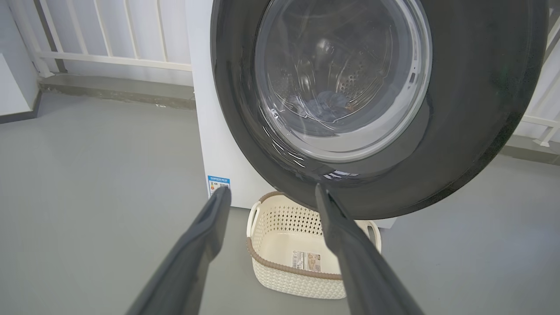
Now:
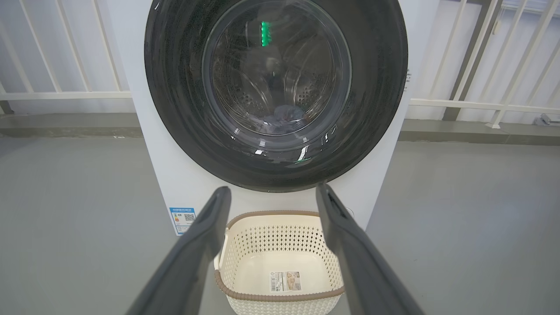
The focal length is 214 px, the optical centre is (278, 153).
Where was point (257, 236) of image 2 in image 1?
[284, 215]
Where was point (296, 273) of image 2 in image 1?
[317, 255]
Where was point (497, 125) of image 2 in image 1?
[546, 143]
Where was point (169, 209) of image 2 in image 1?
[207, 177]
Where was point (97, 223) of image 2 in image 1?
[139, 181]
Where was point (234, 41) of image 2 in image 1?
[293, 24]
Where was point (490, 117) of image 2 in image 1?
[540, 133]
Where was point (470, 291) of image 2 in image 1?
[488, 303]
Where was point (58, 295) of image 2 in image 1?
[104, 239]
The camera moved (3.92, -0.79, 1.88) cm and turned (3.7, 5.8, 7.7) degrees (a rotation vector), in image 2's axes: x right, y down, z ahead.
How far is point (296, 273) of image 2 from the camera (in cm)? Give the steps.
Same point in image 1: (317, 255)
Lens distortion: small
Corrected for the turn = (317, 255) rotated by (-3.7, -5.8, -7.7) degrees = (310, 266)
Parallax in x = 310 − 296 = 14 px
Pixels from centre = 310 − 278 = 32 px
Depth = (focal length × move right − pixels from centre × move ahead) ÷ parallax = (214 × 3.92 − 32 × 1.88) ÷ 14 = (838.88 − 60.16) ÷ 14 = 778.72 ÷ 14 = 55.6 cm
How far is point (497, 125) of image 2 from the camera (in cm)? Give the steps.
Same point in image 1: (546, 143)
Lens distortion: too large to triangulate
Depth ≈ 136.2 cm
